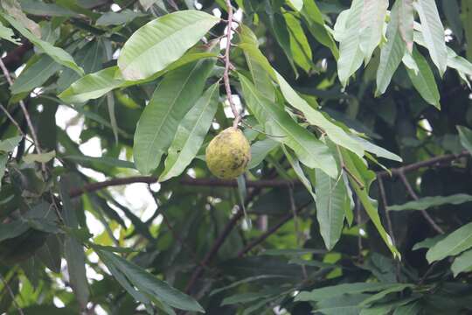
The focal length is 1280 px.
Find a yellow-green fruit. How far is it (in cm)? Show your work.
Location: (228, 154)
Edge pixels: (220, 178), (236, 129)
Span in the image = sqrt((236 - 220)^2 + (178 - 129)^2) = 52 px
Actual span ≈ 6.1 cm
Distance = focal length * actual span / span in the image = 1280 * 6.1 / 52 = 150.2 cm
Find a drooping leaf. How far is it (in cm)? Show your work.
Location: (73, 248)
Edge pixels: (63, 177), (84, 308)
Span in the image = sqrt((84 - 63)^2 + (308 - 177)^2) = 133 px
Actual span ≈ 20.7 cm
Distance = focal length * actual span / span in the image = 1280 * 20.7 / 133 = 199.2 cm
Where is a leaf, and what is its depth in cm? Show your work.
Location: (114, 80)
Edge pixels: (59, 96), (212, 54)
Span in the image = sqrt((212 - 59)^2 + (96 - 54)^2) = 159 px
Actual span ≈ 19.4 cm
Distance = focal length * actual span / span in the image = 1280 * 19.4 / 159 = 156.2 cm
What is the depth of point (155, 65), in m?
1.546
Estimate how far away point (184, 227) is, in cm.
278.9
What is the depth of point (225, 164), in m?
1.509
